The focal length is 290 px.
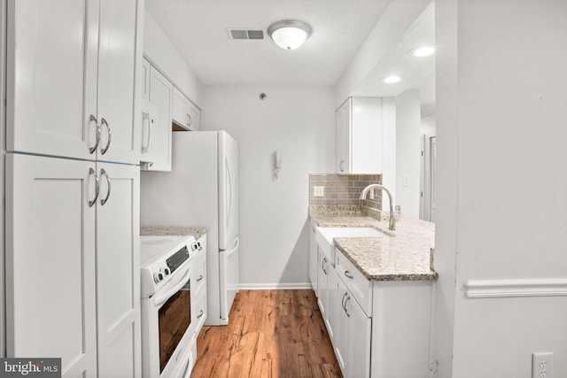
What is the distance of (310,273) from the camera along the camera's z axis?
3.35m

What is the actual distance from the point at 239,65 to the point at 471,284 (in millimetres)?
2577

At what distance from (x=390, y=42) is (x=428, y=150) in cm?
105

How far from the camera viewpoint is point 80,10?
0.90 m

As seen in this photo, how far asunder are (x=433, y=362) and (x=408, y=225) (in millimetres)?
1420

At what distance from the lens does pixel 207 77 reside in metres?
3.19

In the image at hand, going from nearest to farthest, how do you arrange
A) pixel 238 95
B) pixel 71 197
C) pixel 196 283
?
1. pixel 71 197
2. pixel 196 283
3. pixel 238 95

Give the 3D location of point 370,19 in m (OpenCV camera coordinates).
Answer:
(0.59, -1.15, 2.00)

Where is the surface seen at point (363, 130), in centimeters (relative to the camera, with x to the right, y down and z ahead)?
(80, -59, 296)

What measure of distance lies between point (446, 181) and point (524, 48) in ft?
1.95

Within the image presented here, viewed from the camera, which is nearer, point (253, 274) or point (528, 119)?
point (528, 119)

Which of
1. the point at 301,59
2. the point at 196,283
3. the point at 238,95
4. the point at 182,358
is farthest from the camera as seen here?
the point at 238,95

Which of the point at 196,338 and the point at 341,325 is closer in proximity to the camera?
the point at 341,325

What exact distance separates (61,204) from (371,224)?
2.45 metres

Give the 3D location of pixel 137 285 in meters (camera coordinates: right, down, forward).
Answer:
(-0.64, 0.42, 1.29)

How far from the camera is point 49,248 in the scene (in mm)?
787

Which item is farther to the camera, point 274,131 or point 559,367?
point 274,131

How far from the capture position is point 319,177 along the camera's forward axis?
3.48 meters

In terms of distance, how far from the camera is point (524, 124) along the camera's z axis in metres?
1.17

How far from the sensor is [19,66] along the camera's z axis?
683 millimetres

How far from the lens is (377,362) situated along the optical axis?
1.37 metres

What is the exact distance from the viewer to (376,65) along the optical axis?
2125 mm

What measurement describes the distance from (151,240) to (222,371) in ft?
3.35
